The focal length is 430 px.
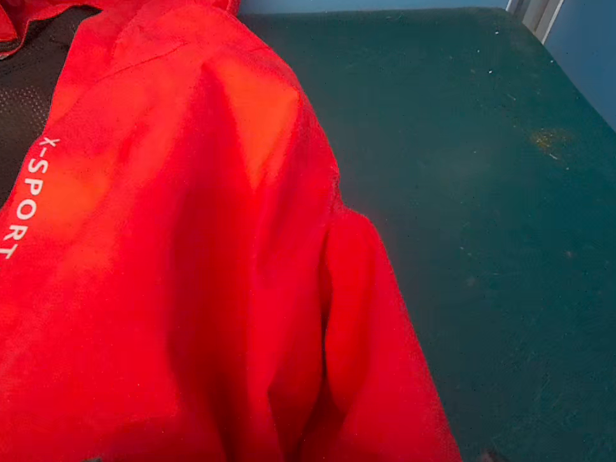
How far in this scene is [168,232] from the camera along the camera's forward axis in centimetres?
14.0

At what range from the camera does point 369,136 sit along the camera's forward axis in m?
0.28

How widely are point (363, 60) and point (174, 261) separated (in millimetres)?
260

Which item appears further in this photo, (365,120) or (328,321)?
(365,120)

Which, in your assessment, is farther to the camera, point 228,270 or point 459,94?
point 459,94

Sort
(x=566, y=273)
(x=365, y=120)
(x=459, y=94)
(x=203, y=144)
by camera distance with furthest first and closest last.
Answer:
1. (x=459, y=94)
2. (x=365, y=120)
3. (x=566, y=273)
4. (x=203, y=144)

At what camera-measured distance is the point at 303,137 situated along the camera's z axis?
0.601 feet

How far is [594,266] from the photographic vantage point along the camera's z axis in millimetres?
231

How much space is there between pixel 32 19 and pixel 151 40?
12.1 cm

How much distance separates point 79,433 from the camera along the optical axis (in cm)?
10.5

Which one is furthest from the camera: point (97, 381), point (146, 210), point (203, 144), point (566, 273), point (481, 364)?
point (566, 273)

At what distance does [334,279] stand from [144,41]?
0.17 metres

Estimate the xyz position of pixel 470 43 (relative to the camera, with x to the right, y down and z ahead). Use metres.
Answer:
(0.134, -0.146, 0.367)

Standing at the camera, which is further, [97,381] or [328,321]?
[328,321]

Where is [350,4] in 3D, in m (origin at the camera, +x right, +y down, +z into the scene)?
(0.037, -0.194, 0.395)

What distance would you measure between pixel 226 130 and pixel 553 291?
174mm

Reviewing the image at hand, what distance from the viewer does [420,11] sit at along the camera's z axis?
401mm

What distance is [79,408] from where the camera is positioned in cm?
10.8

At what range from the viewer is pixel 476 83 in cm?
33.1

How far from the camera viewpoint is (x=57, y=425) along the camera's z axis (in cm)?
10.5

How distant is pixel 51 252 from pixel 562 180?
0.28m

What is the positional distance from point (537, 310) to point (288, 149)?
0.14 metres

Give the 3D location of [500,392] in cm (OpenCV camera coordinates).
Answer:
(8.0, 6.3, 18.4)
